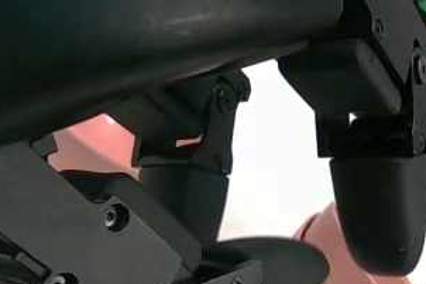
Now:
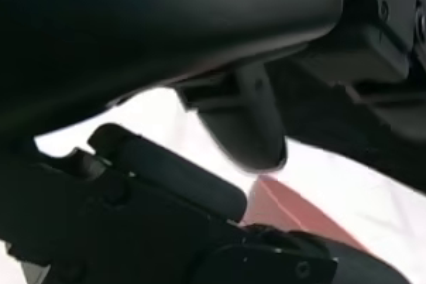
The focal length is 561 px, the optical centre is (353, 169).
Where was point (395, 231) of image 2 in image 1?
out of view
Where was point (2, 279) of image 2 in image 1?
hidden
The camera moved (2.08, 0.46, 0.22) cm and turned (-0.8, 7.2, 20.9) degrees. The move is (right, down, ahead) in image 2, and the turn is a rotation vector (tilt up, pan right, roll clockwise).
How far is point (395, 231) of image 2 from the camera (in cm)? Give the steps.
In image 1: out of view, so can't triangulate
Depth ≈ 60.5 cm
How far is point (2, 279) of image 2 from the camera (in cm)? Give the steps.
In image 1: hidden, so can't triangulate
Depth ≈ 28.0 cm
